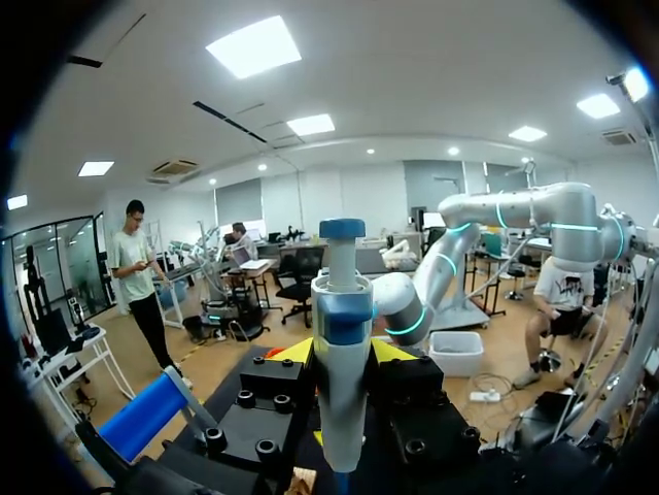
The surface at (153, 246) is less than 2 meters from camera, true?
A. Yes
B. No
B.

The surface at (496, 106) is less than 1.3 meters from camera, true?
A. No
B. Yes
A.

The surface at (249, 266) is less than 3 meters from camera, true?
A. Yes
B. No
A.

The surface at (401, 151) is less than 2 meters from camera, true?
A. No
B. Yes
A.

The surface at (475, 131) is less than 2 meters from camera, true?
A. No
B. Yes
A.

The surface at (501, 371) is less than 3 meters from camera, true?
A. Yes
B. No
A.

